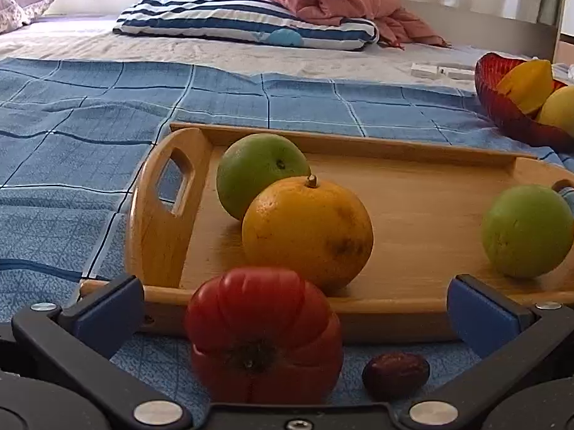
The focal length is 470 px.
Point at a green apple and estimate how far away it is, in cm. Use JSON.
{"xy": [257, 160], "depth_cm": 27.7}
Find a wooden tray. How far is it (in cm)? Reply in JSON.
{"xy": [425, 197], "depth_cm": 37.5}
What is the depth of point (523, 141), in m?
0.594
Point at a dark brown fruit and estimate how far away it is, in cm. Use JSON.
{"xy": [393, 376], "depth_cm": 17.9}
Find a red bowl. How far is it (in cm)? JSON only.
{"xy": [505, 114], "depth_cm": 60.0}
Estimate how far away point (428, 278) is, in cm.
26.8
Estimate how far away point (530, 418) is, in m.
0.055
